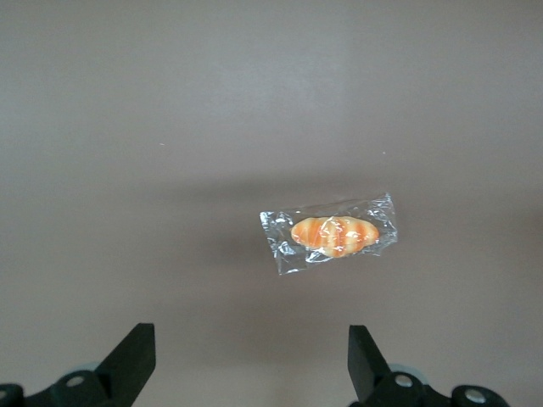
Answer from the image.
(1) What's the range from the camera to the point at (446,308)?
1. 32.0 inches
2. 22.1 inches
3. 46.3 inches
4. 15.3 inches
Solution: 2. 22.1 inches
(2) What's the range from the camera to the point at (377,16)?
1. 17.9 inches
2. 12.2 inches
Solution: 1. 17.9 inches
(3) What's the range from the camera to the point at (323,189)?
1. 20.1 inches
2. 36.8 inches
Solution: 1. 20.1 inches
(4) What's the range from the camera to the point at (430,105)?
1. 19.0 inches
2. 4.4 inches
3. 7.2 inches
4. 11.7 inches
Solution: 1. 19.0 inches
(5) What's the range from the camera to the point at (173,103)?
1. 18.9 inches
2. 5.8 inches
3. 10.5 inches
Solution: 1. 18.9 inches
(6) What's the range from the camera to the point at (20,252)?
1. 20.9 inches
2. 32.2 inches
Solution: 1. 20.9 inches
